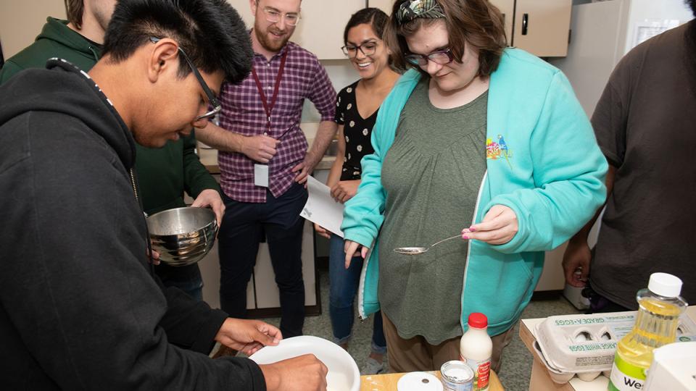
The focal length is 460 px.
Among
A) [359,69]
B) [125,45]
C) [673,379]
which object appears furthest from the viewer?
[359,69]

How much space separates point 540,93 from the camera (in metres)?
1.07

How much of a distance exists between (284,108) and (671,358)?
5.79 feet

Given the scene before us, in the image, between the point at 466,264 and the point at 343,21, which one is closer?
the point at 466,264

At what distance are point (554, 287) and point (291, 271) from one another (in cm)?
160

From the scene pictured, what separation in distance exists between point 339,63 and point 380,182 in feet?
6.45

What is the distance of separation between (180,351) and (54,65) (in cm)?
46

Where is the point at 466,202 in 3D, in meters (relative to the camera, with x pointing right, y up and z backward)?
(0.29, -0.02, -1.12)

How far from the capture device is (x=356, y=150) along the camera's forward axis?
2025mm

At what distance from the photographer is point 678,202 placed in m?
1.16

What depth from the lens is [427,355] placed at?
1.35 m

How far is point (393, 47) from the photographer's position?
1271 mm

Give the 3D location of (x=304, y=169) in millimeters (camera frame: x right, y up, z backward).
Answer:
(-211, 124, -2205)

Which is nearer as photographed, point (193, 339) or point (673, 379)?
point (673, 379)

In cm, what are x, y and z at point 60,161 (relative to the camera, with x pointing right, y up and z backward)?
(-33, 4, -53)

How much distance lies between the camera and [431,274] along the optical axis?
1.20m

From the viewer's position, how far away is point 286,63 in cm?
208

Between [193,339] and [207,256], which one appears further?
[207,256]

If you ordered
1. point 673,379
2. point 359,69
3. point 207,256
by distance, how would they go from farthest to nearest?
point 207,256
point 359,69
point 673,379

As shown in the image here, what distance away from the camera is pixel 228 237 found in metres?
2.18

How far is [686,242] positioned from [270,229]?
1.63 m

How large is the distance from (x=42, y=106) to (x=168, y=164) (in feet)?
3.35

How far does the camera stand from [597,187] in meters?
1.06
